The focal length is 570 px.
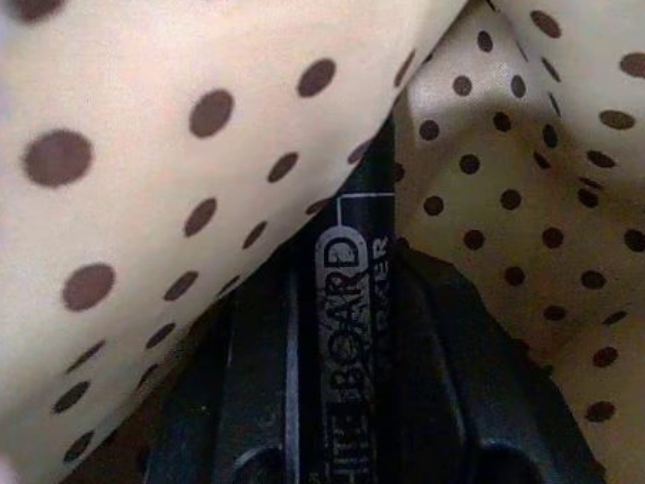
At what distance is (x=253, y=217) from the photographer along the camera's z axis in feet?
0.218

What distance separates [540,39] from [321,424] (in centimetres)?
6.2

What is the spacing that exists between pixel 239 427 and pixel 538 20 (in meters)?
0.062

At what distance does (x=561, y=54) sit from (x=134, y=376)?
0.229 feet

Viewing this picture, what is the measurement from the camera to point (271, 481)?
0.198 feet

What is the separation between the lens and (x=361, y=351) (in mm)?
83

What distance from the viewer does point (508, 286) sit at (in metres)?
0.102

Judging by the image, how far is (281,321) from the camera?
7.0cm

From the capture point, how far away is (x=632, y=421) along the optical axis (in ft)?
0.261

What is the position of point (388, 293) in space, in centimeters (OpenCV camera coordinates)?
(1.0, 0.8, 8.4)

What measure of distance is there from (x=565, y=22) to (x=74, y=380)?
0.072m

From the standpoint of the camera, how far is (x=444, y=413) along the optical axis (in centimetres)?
6.6

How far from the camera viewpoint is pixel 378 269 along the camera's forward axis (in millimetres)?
82

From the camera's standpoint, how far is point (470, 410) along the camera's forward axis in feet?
0.206

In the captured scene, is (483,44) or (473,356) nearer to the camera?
(473,356)

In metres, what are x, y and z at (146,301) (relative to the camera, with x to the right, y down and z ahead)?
(-0.020, 0.007, 0.063)

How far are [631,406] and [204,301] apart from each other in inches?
2.43

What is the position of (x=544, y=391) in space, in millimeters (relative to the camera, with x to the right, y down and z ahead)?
(26, 17, 66)
